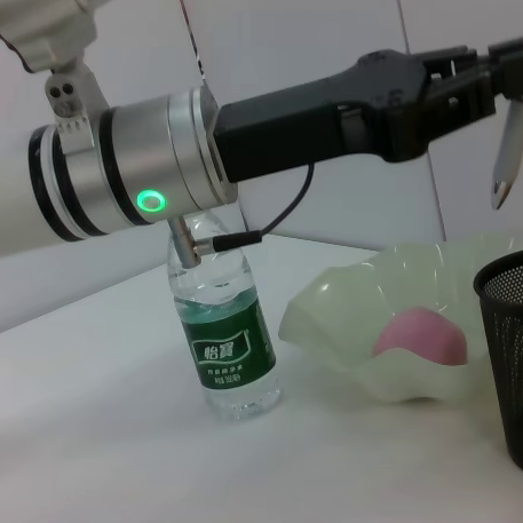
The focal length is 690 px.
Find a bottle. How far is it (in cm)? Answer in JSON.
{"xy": [224, 346], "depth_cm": 48.5}
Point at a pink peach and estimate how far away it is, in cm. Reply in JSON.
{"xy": [421, 333], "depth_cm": 45.8}
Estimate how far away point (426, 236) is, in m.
0.71
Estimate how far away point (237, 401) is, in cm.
49.8
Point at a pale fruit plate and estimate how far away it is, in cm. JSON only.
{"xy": [347, 317], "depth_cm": 57.1}
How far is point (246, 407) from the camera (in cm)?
50.0
